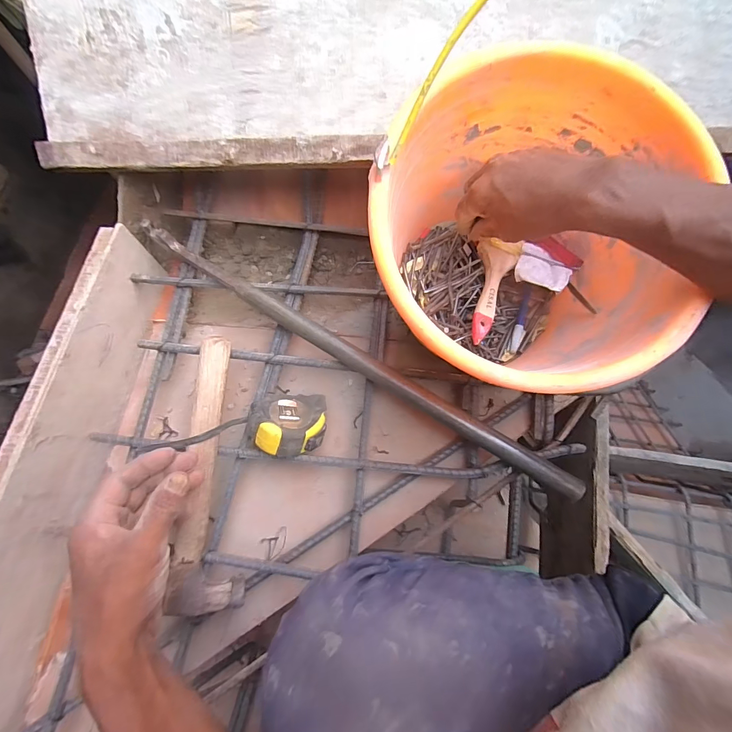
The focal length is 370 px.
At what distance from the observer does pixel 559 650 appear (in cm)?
27.9

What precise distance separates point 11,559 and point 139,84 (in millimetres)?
541

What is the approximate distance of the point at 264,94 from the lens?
0.43 m

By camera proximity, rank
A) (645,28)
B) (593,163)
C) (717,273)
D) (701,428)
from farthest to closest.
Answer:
(701,428), (645,28), (593,163), (717,273)

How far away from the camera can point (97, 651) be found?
9.88 inches

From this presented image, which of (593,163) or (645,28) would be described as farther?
(645,28)

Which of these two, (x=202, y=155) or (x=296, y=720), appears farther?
(x=202, y=155)

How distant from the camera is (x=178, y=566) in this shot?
384 millimetres

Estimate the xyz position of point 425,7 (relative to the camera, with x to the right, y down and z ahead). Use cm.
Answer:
(6.5, -39.4, 40.5)

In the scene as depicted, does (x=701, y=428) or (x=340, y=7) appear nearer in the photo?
(x=340, y=7)

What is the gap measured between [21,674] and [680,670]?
0.62 meters

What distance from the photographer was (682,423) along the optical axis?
1303 mm

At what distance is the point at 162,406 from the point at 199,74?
404 millimetres

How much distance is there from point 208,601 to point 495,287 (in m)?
0.47

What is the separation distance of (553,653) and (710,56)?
24.44 inches

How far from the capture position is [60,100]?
1.407 feet

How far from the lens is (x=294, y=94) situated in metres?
0.43

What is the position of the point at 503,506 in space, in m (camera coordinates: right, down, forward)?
(0.238, 0.244, 0.637)

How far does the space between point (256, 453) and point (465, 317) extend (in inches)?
11.95

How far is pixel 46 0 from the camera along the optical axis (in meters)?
0.41

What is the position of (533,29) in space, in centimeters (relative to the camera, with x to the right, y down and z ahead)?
(18.4, -37.0, 40.5)

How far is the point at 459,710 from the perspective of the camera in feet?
0.72

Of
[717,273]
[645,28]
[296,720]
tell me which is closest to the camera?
[296,720]
